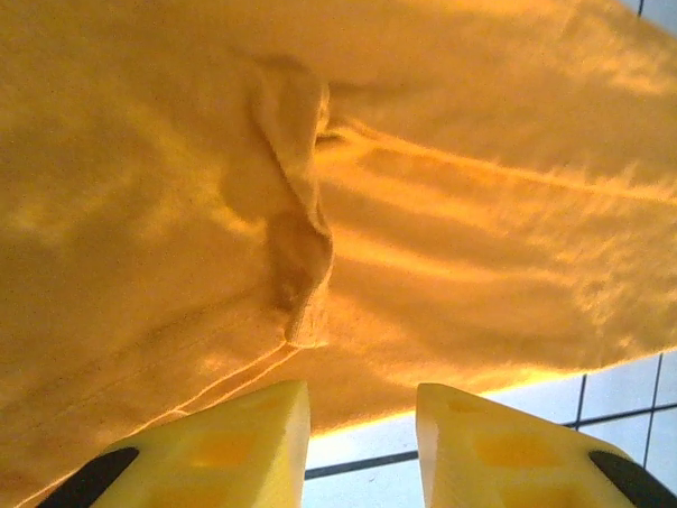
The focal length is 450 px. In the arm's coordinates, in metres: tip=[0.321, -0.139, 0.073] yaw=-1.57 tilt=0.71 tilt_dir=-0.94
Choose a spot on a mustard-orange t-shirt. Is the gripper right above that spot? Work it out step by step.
Mustard-orange t-shirt: pixel (471, 227)
Where the gripper would land: (260, 340)
Offset right in the image: about 0.097 m
Offset up in the image: about 0.033 m
Image right, in the arm's axes = (cos(yaw), sin(yaw)) = (cos(-1.57), sin(-1.57)) = (0.001, -1.000)
Image up, in the arm's axes = (-sin(yaw), cos(yaw)) = (1.000, 0.001)
Move = offset right * image right + offset up * image up = 0.097 * (0.001, -1.000) + 0.033 * (1.000, 0.001) = (0.033, -0.097) m
New position = tip + move = (0.321, -0.139) + (0.033, -0.097) = (0.354, -0.236) m
Distance to move = sqrt(0.033^2 + (-0.097)^2) = 0.102 m
Lined up (within 0.02 m)? 0.102 >= 0.02, so no
